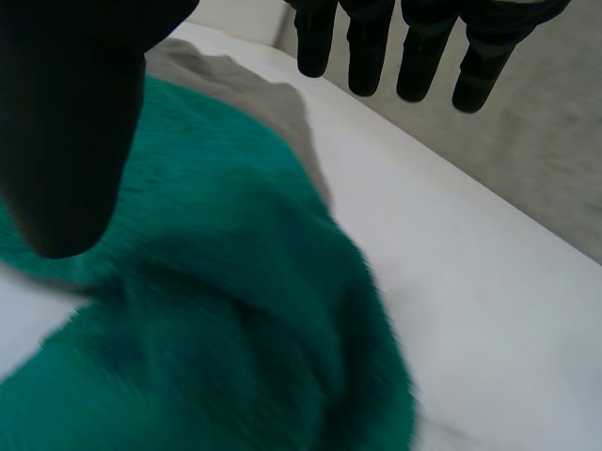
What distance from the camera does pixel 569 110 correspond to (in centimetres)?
55.2

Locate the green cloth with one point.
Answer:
(207, 328)

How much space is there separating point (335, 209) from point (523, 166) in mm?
422

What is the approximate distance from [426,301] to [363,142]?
328mm

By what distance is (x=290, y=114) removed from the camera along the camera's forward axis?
0.52 meters

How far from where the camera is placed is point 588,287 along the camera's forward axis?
0.46m

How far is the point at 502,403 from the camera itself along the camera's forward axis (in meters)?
0.24

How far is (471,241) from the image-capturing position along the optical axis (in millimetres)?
426

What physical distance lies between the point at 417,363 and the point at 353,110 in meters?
0.56

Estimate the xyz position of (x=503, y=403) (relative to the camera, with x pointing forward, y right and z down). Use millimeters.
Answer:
(240, 134, 118)

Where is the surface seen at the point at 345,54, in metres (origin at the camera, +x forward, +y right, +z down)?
(0.814, 0.106, -0.370)

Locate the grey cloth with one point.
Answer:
(235, 84)

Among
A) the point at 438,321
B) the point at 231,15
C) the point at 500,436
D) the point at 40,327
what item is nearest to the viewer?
the point at 40,327

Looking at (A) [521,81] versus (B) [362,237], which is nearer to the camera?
(B) [362,237]

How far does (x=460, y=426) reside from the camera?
0.21 metres

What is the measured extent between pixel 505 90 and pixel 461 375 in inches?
21.11

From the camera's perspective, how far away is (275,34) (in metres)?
0.93

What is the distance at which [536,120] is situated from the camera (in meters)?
0.58

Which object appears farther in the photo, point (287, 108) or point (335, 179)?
point (287, 108)
